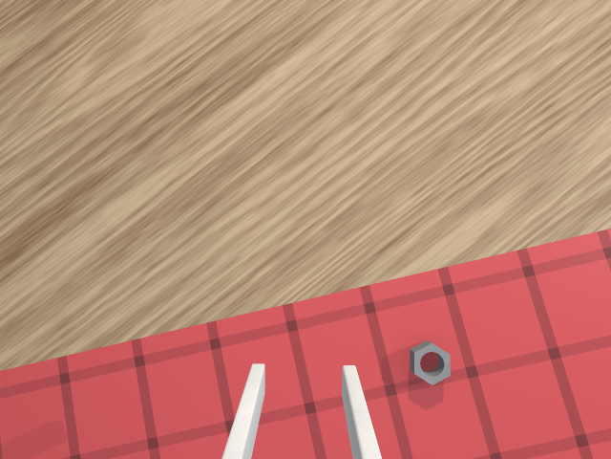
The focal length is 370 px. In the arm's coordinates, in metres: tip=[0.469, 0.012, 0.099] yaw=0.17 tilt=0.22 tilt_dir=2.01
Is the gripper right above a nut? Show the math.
Nut: pixel (440, 368)
Spot straight below the gripper: (313, 338)
Offset right in the image ≈ 0.071 m
Offset up in the image ≈ -0.014 m
Image right, in the arm's axes = (cos(yaw), sin(yaw)) = (cos(0.17), sin(0.17)) = (0.986, 0.169)
Image up, in the arm's axes = (-sin(yaw), cos(yaw)) = (-0.169, 0.986)
Move = offset right × image right + offset up × image up = 0.071 × (0.986, 0.169) + (-0.014) × (-0.169, 0.986) = (0.072, -0.002) m
Goal = tip + move = (0.469, 0.012) + (0.072, -0.002) = (0.541, 0.010) m
Length of the move = √(0.072² + (-0.002)²) = 0.072 m
Lined up (within 0.02 m)? 0.072 ≥ 0.02, so no
